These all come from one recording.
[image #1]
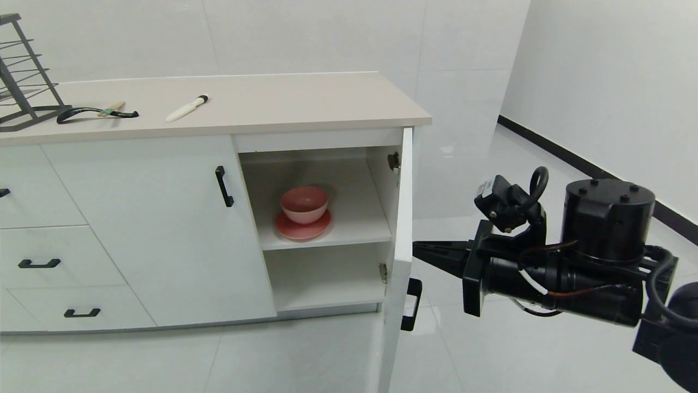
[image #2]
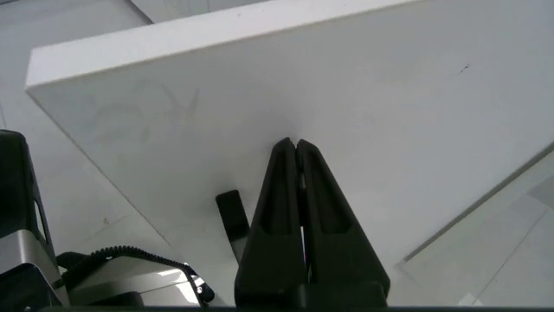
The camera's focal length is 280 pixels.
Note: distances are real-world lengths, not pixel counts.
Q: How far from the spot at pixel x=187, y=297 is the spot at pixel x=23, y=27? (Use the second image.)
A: 152.7 cm
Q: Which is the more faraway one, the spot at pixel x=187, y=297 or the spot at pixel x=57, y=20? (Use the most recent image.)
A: the spot at pixel x=57, y=20
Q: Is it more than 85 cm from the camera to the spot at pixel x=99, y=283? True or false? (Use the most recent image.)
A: false
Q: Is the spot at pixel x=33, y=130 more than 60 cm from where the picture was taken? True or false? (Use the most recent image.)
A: true
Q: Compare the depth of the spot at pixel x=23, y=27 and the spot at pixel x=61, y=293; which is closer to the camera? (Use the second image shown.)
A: the spot at pixel x=61, y=293
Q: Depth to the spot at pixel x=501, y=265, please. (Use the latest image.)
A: 75.2 cm
